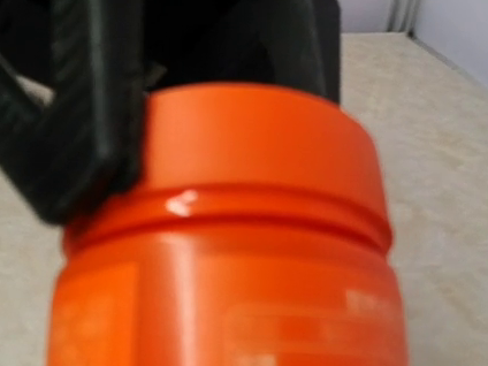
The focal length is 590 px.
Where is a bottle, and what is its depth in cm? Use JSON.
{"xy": [227, 328], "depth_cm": 6.0}
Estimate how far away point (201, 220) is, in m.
0.067
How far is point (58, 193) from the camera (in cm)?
7.2
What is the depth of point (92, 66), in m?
0.071
